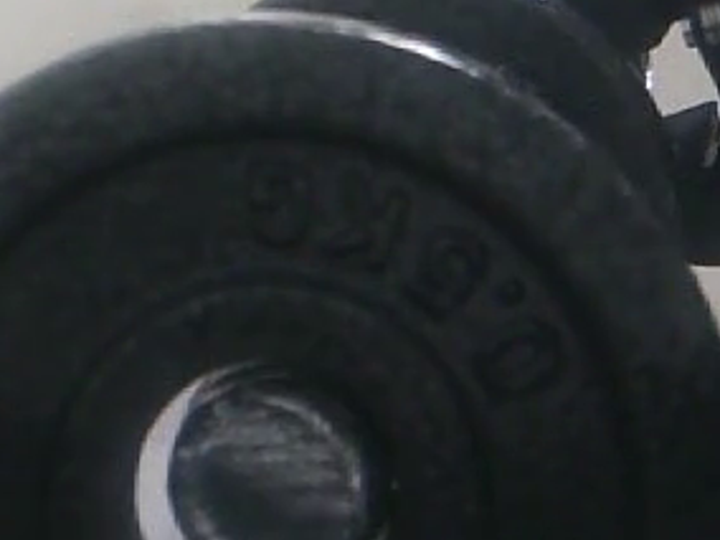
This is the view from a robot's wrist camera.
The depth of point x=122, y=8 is 0.345 m.
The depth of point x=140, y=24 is 0.347 m.
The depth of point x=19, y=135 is 0.101 m.
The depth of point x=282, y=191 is 0.103 m.
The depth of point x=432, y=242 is 0.103 m.
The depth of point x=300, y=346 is 0.104 m.
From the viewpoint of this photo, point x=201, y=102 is 0.101 m away.
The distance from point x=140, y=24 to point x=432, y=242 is 0.262 m.
